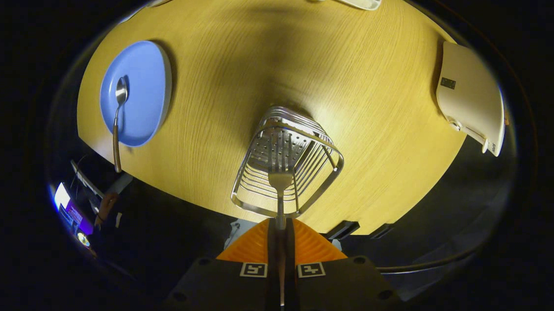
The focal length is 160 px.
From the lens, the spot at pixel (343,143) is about 8.9 inches away.
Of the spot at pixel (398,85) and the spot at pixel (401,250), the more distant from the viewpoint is the spot at pixel (401,250).
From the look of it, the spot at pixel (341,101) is 7.6 inches from the camera.
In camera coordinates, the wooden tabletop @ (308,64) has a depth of 6.7 inches.
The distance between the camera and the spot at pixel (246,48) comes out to 6.3 inches.
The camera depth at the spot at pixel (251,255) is 3.1 inches.
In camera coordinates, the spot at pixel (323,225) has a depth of 13.4 inches.
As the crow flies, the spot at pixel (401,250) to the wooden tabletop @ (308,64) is 26.0 inches.
